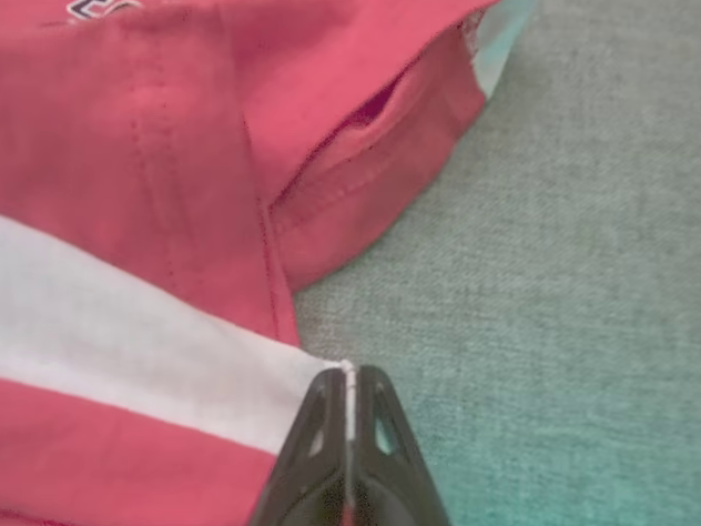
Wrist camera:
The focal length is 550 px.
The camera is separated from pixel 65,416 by 0.09 metres.
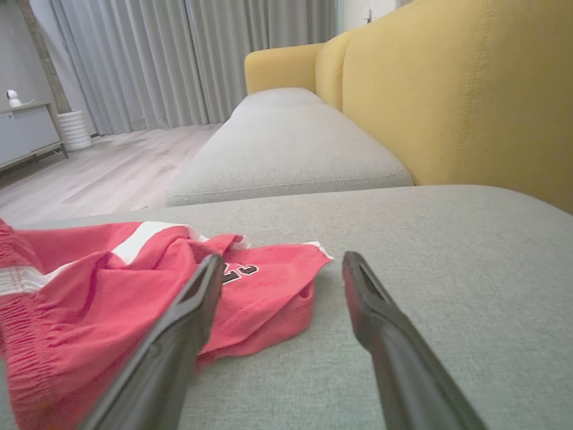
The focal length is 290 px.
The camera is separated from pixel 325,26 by 3.34 metres.
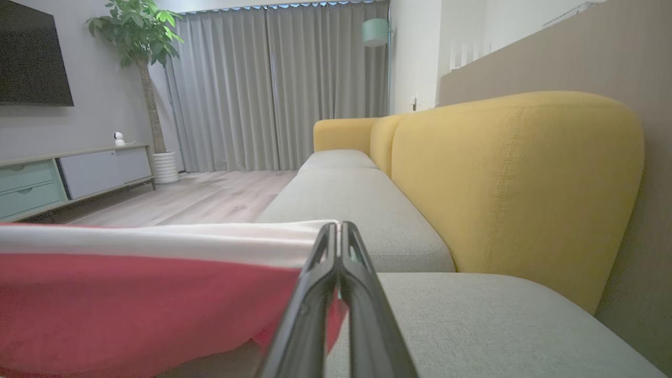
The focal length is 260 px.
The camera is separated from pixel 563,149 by 0.46 metres.
